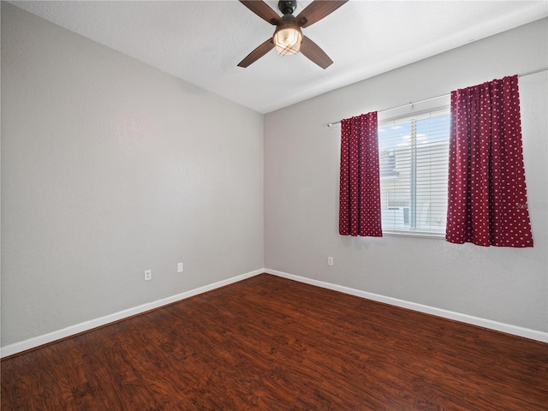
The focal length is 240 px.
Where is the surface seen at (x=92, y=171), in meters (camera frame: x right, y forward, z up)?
(-1.74, 2.27, 0.32)

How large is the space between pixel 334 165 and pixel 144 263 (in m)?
2.66

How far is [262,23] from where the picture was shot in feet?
6.70

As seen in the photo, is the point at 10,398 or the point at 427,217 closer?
the point at 10,398

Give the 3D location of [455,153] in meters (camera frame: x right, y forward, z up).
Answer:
(1.78, 2.33, 0.51)

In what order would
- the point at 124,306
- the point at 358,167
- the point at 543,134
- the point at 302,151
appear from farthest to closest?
the point at 302,151
the point at 358,167
the point at 124,306
the point at 543,134

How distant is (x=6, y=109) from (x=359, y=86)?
3.49 m

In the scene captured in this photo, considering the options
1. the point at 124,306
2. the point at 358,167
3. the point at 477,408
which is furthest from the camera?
the point at 358,167

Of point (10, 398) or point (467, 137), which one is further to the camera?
point (467, 137)

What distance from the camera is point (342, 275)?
3195 mm

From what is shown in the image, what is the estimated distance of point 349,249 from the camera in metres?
3.13

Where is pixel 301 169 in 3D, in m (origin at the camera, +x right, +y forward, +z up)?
(0.43, 3.62, 0.56)

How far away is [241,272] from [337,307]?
1611 mm

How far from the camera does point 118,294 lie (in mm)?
2439

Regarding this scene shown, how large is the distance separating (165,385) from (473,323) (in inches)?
108

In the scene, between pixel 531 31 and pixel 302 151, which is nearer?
pixel 531 31

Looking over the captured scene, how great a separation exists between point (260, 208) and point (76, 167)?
252 cm

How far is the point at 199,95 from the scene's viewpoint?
10.4ft

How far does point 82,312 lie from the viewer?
2.21m

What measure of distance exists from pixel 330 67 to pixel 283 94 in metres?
0.85

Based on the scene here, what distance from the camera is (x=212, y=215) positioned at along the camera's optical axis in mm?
3342

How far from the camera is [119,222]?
2447 millimetres

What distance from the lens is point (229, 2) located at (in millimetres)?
1850
